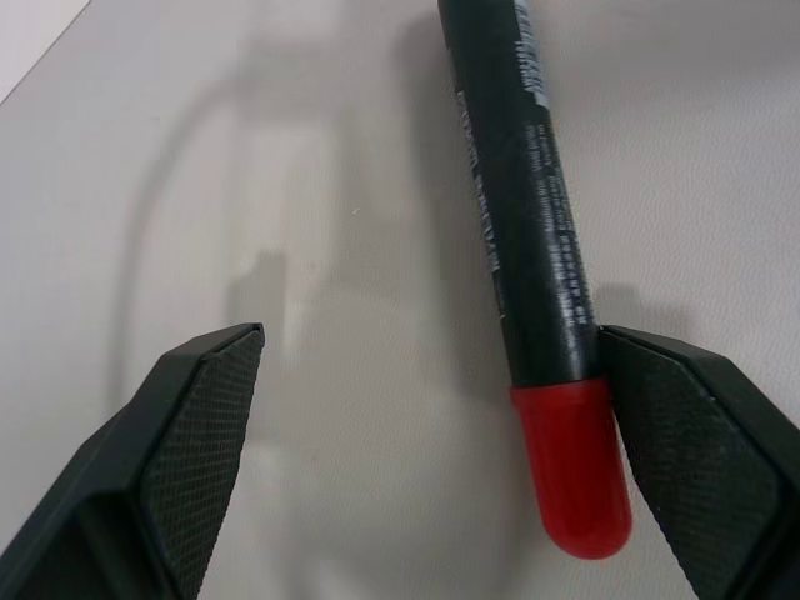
The cap at x=570, y=470 width (millimetres)? Return JSON.
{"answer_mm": 17}
How long do you think the cap at x=570, y=470 is (millimetres)? Return JSON.
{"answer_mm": 32}
Give me the depth of the red marker at x=544, y=250. [millimetres] Return JSON.
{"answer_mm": 95}
